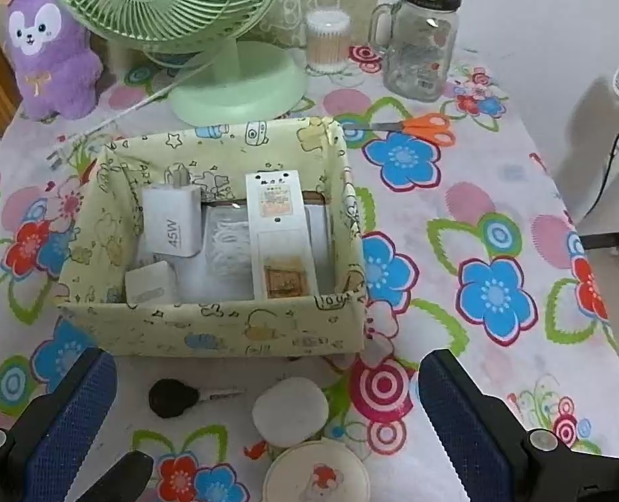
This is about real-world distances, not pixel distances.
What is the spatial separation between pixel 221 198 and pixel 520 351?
0.971 feet

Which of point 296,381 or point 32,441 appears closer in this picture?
point 32,441

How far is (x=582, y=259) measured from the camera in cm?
35.7

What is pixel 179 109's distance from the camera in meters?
0.460

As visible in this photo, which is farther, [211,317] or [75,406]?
[211,317]

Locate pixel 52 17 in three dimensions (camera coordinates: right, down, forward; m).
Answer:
(-0.307, -0.288, 0.371)

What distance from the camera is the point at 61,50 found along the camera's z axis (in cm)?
40.0

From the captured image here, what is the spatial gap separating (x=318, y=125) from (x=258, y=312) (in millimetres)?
158

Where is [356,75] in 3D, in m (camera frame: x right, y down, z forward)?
(0.065, -0.226, 0.500)

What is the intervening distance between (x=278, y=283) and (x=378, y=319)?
9.8 cm

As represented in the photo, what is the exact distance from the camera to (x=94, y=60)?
1.446 feet

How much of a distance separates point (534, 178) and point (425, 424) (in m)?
0.295

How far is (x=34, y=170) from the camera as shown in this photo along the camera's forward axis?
0.426 meters

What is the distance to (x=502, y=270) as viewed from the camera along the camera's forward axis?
1.154ft

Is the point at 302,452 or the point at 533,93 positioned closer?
the point at 302,452

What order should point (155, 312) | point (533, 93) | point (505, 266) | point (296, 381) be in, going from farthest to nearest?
point (533, 93)
point (505, 266)
point (296, 381)
point (155, 312)

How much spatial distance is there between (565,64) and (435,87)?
1.211 feet

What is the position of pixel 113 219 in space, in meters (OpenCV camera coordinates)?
(-0.157, -0.025, 0.305)

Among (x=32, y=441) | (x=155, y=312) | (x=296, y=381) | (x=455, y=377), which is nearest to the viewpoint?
(x=32, y=441)

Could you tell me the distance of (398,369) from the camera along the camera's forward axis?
12.09 inches

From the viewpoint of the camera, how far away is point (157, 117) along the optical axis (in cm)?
46.5

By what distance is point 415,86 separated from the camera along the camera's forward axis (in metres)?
0.453
